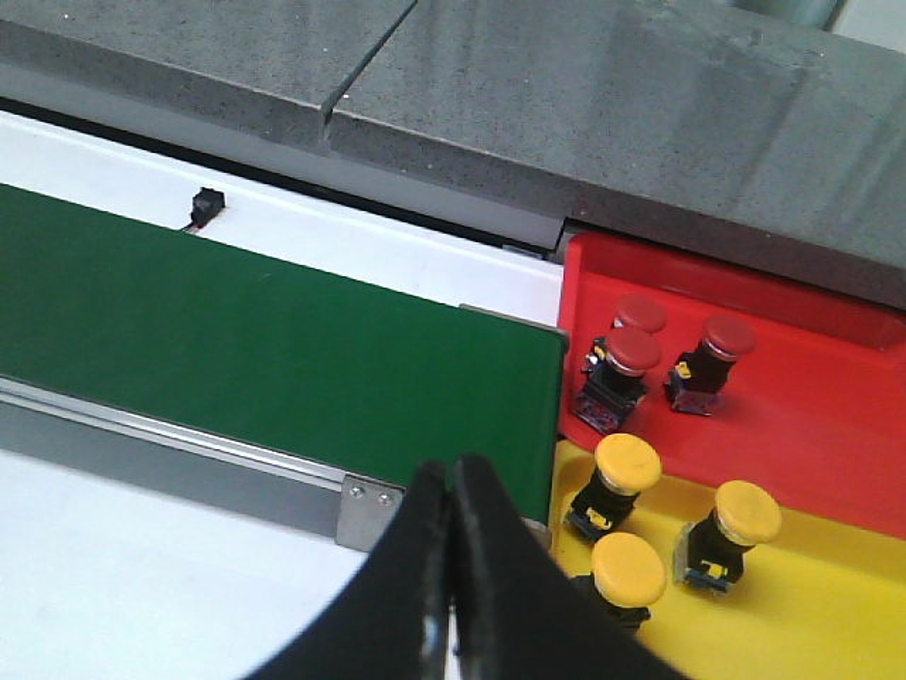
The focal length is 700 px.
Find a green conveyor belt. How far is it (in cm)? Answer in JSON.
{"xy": [130, 315], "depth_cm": 41.8}
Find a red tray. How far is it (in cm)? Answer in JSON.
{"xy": [810, 421], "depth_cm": 55.3}
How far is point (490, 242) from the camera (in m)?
0.655
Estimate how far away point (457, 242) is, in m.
0.643
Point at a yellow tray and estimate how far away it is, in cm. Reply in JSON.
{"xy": [816, 608], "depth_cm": 43.2}
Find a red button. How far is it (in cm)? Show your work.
Pixel: (637, 310)
Endpoints: (616, 305), (666, 319)
Span in the image = √((666 − 616)² + (319 − 305)²) = 52 px
Real span ≈ 3.6 cm
Distance = focal length × real span / span in the image = 700 × 3.6 / 52 = 48.5 cm
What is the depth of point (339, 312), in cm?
44.9
